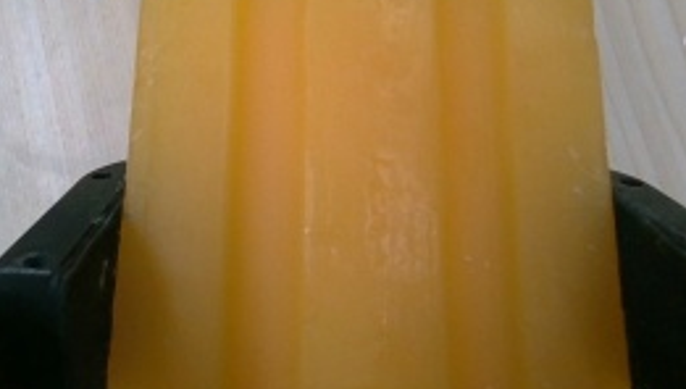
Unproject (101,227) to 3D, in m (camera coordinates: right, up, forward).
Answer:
(-0.031, -0.004, 0.071)

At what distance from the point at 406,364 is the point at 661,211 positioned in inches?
1.54

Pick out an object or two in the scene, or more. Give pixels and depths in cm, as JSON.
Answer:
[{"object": "block", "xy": [361, 201], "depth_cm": 7.6}]

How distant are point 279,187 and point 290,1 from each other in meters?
0.03

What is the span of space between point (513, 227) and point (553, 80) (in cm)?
2.1

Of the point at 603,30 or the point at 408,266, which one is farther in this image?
the point at 603,30

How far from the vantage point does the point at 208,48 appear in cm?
7.7

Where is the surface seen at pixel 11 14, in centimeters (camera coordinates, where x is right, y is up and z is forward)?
(-11.6, 6.3, 18.6)

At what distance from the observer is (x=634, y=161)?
207 millimetres

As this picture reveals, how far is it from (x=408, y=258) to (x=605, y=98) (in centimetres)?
16.2

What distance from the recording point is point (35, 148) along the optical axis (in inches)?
7.25

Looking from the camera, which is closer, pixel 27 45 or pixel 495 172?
pixel 495 172

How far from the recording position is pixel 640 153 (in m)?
0.21

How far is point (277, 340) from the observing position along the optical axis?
0.07 meters

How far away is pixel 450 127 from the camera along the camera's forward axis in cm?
7.9

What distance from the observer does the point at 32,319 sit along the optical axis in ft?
0.20

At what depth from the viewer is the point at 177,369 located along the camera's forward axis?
2.87 inches

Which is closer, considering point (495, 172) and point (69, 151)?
point (495, 172)
